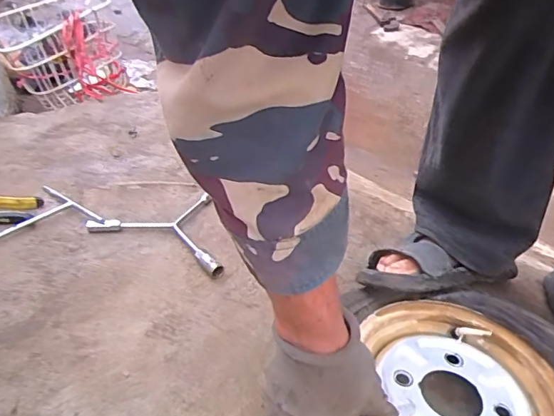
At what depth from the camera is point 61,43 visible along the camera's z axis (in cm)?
122.9

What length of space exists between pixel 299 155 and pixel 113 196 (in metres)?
0.638

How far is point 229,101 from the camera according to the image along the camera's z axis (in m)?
0.246

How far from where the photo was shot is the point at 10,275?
62.6 centimetres

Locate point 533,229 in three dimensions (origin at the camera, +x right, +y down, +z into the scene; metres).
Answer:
(0.307, 0.026, 0.569)

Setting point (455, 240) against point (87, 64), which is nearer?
point (455, 240)

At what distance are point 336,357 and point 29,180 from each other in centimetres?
69.7

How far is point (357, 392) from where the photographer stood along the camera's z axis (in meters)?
0.380

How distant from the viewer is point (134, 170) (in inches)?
36.03

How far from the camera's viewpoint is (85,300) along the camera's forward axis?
0.603m

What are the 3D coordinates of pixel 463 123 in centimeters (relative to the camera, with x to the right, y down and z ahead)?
(20.2, -9.1, 51.8)

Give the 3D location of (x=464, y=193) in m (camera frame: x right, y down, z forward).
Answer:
(0.224, -0.018, 0.566)

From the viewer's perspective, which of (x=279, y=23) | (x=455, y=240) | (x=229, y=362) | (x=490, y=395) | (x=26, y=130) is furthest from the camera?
(x=26, y=130)

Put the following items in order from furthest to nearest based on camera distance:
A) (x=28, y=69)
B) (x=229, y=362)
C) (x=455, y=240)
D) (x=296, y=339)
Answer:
(x=28, y=69) → (x=455, y=240) → (x=229, y=362) → (x=296, y=339)

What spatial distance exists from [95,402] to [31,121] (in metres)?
0.792

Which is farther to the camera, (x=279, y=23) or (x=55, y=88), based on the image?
(x=55, y=88)

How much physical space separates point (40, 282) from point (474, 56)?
58.7cm

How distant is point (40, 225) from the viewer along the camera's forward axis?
720mm

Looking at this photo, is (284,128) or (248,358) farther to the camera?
(248,358)

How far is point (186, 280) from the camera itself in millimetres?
660

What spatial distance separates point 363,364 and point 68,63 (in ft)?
4.102

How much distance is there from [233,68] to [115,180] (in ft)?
2.275

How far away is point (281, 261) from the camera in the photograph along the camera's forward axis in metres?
0.318
